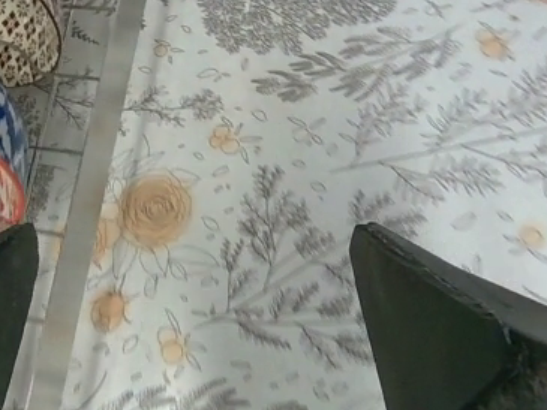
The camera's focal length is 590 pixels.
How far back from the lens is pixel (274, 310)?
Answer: 28.4 cm
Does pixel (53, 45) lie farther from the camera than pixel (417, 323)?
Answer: yes
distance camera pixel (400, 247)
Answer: 13.0 cm
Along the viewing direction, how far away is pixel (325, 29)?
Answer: 32.0 cm
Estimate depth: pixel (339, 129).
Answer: 30.5 cm
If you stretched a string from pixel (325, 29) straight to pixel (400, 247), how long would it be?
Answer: 21.7 cm
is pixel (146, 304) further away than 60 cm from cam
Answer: no
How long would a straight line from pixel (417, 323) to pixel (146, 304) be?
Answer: 19.7 cm
